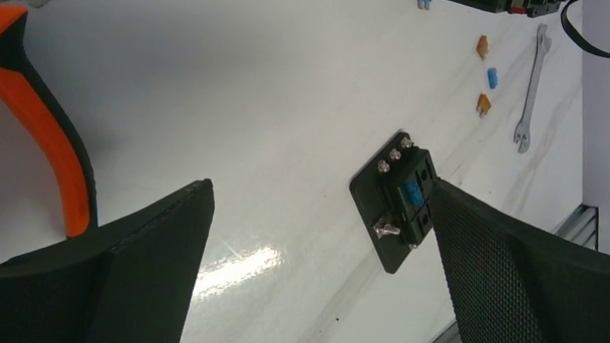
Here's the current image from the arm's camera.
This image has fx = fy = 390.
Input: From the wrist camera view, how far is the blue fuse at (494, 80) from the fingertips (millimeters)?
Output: 320 mm.
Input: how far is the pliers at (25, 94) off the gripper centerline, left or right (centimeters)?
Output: Left: 9.1 cm.
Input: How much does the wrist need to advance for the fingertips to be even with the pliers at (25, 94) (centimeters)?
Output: 1.1 cm.
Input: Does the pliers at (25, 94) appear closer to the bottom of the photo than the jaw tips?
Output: No.
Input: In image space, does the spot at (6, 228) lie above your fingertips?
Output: No.
